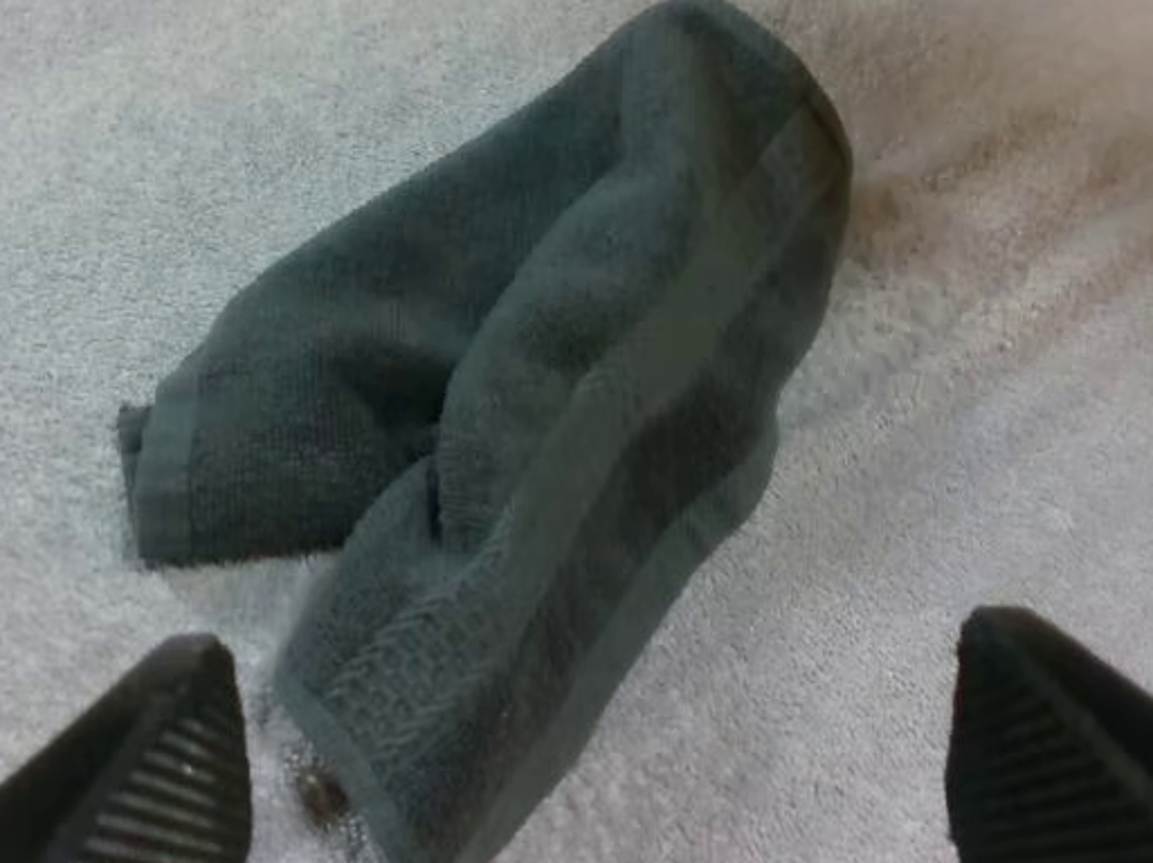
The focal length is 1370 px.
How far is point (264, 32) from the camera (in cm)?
49.4
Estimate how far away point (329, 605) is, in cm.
35.8
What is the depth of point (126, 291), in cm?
41.9
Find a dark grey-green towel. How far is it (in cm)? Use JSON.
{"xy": [457, 362], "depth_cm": 40.7}
